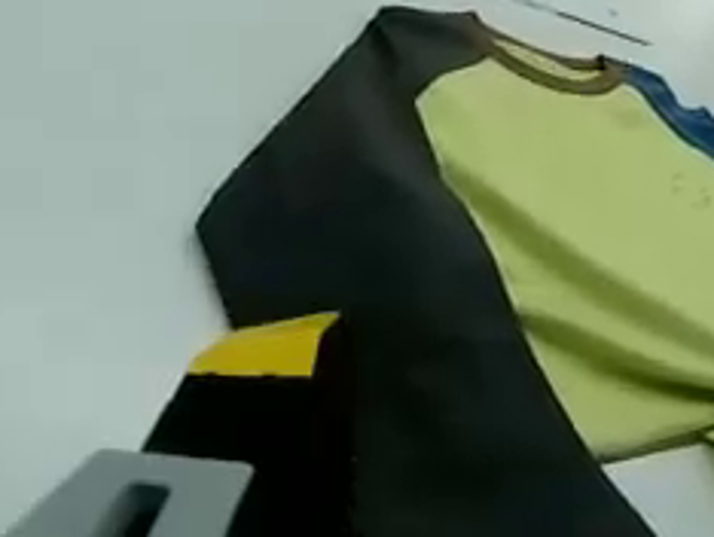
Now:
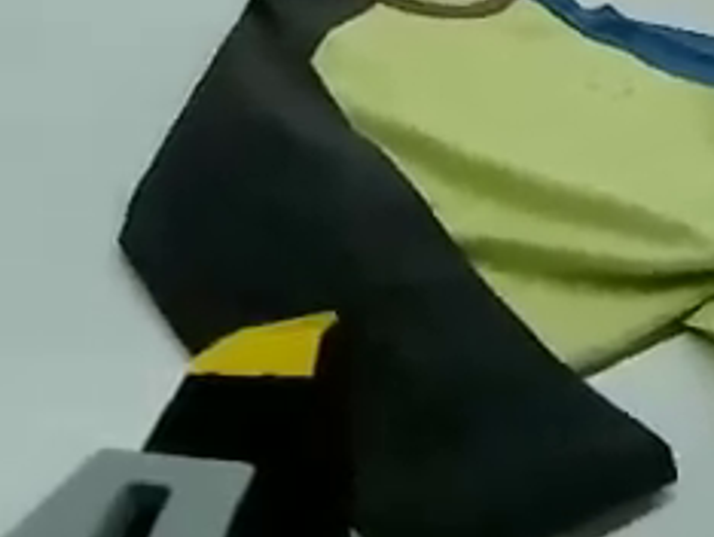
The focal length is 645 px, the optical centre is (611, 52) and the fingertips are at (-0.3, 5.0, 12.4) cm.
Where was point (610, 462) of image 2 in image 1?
out of view
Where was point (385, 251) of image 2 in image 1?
[449, 303]
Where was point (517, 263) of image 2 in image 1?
[567, 346]
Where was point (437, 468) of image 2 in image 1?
[450, 513]
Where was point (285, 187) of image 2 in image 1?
[368, 221]
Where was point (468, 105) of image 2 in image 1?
[555, 180]
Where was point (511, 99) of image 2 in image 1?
[595, 183]
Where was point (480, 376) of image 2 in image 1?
[514, 446]
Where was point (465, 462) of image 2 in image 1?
[477, 514]
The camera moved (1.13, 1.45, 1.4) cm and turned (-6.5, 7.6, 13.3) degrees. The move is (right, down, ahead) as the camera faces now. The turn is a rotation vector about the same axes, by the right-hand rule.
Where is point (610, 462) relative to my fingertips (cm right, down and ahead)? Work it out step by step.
Match in image 1: out of view, so can't triangulate
Depth by eye ≈ 17.6 cm
Right of the camera ≈ 0.0 cm
Down from the camera ≈ 13.1 cm
From the fingertips = (right, down, depth) − fingertips = (0.0, 13.1, 17.6) − (-0.3, 5.0, 12.4) = (0.3, 8.1, 5.2) cm
Between the fingers? no
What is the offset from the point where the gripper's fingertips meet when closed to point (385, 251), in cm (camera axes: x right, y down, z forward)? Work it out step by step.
Match in image 1: (449, 303)
Lens distortion: too large to triangulate
Depth by eye ≈ 22.1 cm
Right of the camera ≈ -8.4 cm
Down from the camera ≈ 7.4 cm
From the fingertips = (right, down, depth) − fingertips = (-8.4, 7.4, 22.1) − (-0.3, 5.0, 12.4) = (-8.1, 2.4, 9.7) cm
Between the fingers? no
